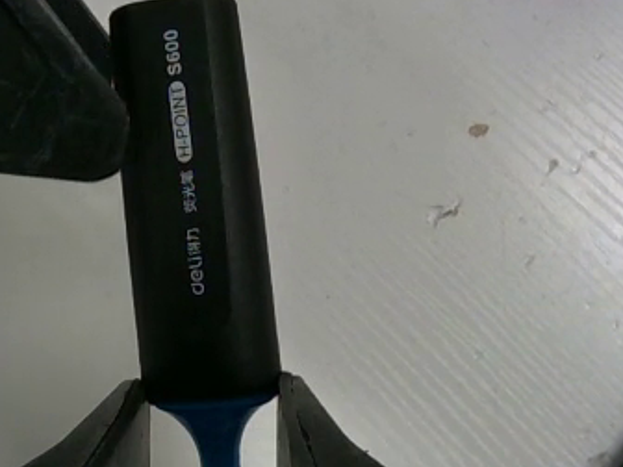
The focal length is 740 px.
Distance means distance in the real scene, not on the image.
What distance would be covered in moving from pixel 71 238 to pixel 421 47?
0.131m

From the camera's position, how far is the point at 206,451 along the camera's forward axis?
140 millimetres

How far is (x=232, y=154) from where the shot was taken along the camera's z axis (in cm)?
13.3

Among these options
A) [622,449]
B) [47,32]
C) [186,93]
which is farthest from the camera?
[622,449]

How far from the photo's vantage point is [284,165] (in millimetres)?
241

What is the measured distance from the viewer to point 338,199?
23.8 centimetres

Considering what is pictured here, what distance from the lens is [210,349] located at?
0.133 m

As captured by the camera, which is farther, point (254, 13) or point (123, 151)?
point (254, 13)

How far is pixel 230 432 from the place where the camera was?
0.458 ft

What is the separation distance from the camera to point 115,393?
131 millimetres

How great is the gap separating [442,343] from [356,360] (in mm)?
27

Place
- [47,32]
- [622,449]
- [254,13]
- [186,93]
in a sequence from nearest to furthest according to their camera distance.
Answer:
[47,32]
[186,93]
[622,449]
[254,13]

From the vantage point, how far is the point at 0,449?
0.802 ft

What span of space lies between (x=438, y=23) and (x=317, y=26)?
3.7cm

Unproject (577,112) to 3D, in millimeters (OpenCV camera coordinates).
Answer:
(79, -36, 232)

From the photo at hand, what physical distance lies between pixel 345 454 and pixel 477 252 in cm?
14.2

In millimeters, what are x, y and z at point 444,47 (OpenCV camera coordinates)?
(40, -57, 238)

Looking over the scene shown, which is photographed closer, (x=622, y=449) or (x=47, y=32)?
(x=47, y=32)

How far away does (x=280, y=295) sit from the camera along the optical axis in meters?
0.238

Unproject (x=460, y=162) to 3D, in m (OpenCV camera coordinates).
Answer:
(0.046, -0.022, 0.235)

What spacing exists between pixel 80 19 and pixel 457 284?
0.134 meters

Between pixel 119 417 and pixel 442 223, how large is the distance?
143mm
